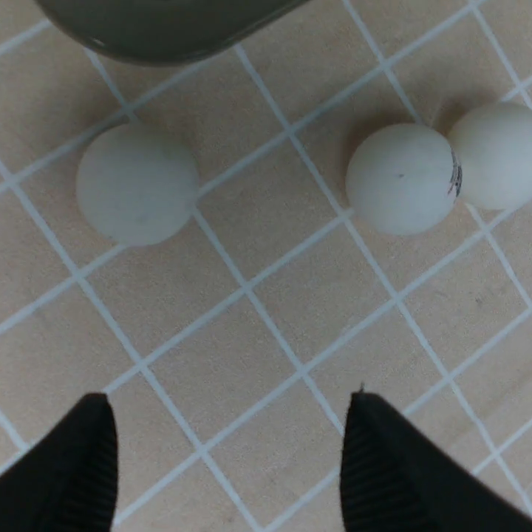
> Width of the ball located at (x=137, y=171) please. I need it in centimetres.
Around 3.8 cm
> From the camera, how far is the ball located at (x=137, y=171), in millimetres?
Around 203 mm
